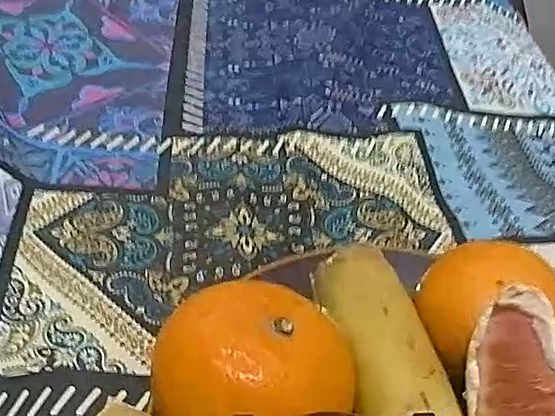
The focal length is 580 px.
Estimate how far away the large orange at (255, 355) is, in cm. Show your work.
Real size ≈ 6.1 cm
Edge pixels: (151, 384), (339, 332)
Size in pixels = sqrt((339 - 151)^2 + (384 - 332)^2) = 195 px
Depth = focal length * real size / size in pixels = 580 * 6.1 / 195 = 18.1 cm
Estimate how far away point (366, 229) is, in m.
0.31
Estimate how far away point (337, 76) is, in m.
0.39
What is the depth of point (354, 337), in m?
0.20
